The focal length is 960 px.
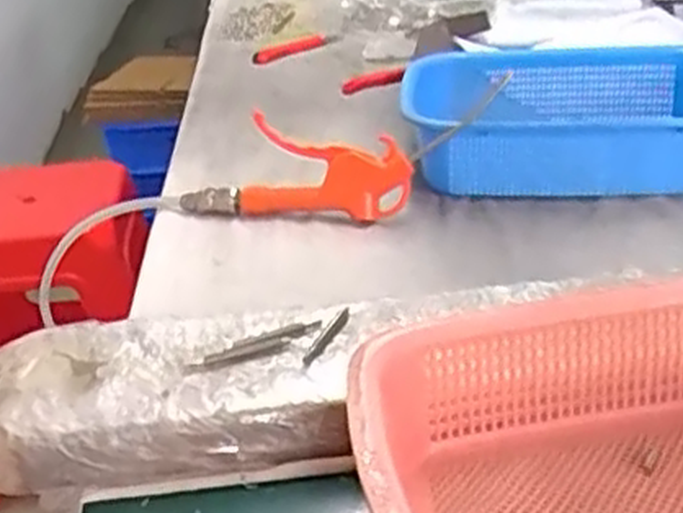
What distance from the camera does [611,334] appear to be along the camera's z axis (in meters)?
0.503

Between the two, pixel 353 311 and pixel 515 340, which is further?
pixel 353 311

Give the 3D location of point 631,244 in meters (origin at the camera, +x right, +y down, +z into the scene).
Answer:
(0.223, -0.009, 0.746)

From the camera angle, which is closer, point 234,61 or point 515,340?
point 515,340

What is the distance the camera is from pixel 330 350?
0.539m

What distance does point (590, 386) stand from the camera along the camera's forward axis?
0.512 m

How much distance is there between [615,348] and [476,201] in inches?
11.77

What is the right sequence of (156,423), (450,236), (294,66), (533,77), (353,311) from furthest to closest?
(294,66)
(533,77)
(450,236)
(353,311)
(156,423)

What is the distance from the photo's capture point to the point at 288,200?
771mm

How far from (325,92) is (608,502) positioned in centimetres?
69.9

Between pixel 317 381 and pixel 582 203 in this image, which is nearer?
pixel 317 381

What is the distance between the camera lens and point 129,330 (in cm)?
55.6

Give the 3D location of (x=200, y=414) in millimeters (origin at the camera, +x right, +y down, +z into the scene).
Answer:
(-74, 82, 493)

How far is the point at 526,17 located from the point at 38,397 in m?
0.948

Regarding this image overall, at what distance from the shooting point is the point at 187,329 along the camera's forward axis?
1.849ft

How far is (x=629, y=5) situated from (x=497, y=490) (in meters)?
0.918

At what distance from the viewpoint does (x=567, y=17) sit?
4.110 feet

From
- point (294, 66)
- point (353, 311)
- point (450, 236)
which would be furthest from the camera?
point (294, 66)

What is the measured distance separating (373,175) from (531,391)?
0.291 metres

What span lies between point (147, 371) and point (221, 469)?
72 mm

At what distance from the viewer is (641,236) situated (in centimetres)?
74.7

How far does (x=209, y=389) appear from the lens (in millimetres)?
508

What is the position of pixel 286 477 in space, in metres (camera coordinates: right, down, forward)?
(-0.029, 0.117, 0.501)
